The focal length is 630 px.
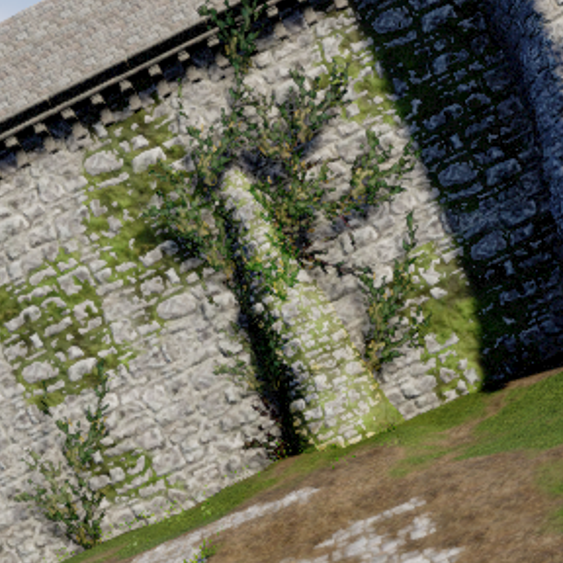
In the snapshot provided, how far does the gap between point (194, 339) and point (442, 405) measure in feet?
27.7

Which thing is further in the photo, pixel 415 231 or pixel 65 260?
pixel 65 260

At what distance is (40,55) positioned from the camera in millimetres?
21428

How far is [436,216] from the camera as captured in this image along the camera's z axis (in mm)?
20174

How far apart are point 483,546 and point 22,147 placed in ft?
61.4

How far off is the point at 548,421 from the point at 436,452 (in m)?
2.99

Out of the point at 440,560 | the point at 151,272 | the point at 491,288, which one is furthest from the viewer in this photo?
the point at 151,272

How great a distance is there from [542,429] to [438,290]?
6.53 meters

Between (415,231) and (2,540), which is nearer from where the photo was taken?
(415,231)

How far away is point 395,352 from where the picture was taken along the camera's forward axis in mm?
19896

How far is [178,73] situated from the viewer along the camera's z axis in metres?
21.4

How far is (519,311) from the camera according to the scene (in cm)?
1970

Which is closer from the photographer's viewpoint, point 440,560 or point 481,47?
point 440,560

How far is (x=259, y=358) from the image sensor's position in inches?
813

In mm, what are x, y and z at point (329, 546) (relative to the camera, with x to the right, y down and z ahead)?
(1004, 5600, 12445)

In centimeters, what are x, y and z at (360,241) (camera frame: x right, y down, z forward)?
(262, -117, 2044)

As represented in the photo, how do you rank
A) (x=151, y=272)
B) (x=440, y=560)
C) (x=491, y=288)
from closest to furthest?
1. (x=440, y=560)
2. (x=491, y=288)
3. (x=151, y=272)

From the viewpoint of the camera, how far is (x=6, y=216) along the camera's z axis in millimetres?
21921

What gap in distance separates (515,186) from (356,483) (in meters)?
11.0

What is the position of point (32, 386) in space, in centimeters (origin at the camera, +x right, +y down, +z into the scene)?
(-815, 363, 2160)

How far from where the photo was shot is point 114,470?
21144mm

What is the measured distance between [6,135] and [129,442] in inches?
404

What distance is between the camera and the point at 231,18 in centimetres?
2070
